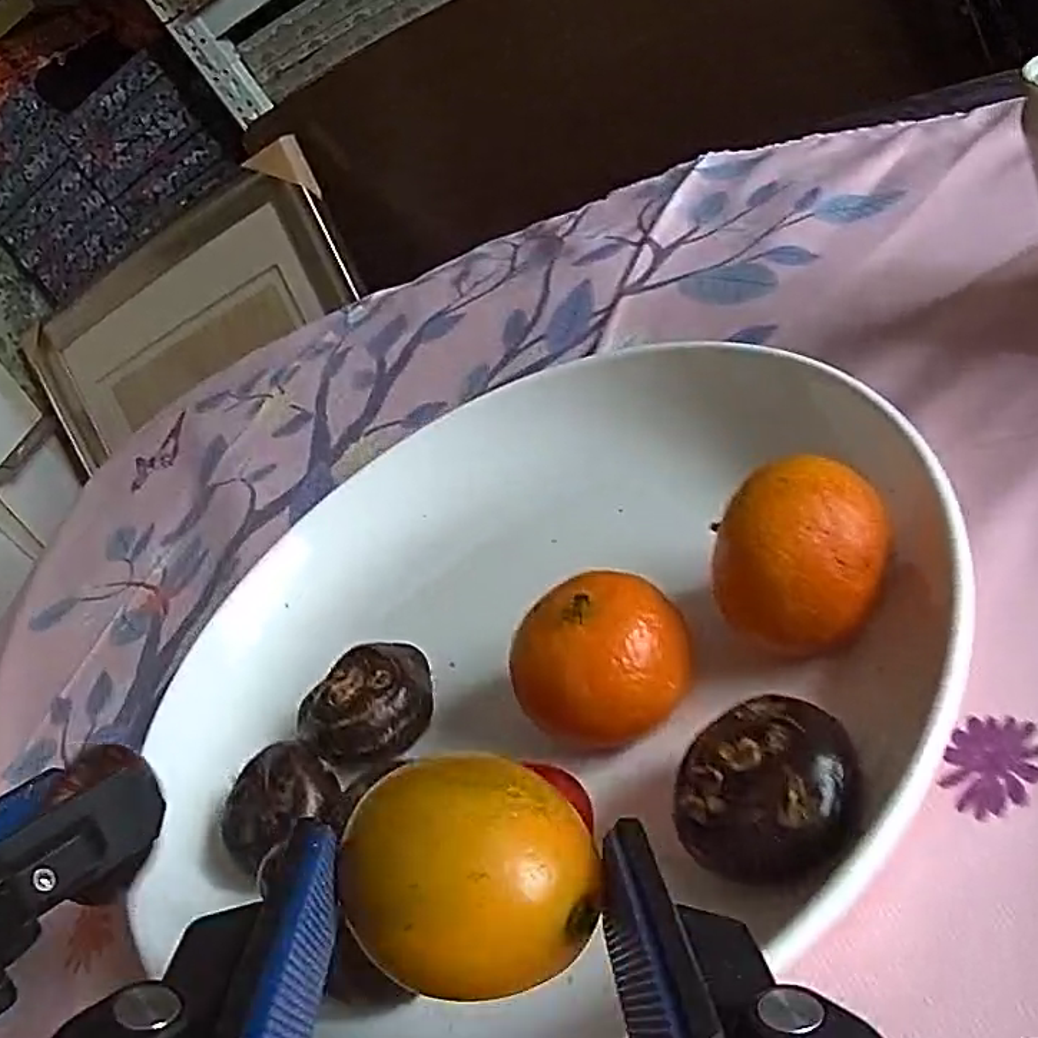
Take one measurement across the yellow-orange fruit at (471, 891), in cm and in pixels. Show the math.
Physical size ≈ 3.4 cm
Edge pixels: (471, 753), (471, 1001)
Size in the image = 1001 − 753 = 248 px
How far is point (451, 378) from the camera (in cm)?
43.9
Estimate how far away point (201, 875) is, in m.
0.25
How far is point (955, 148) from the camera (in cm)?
33.6
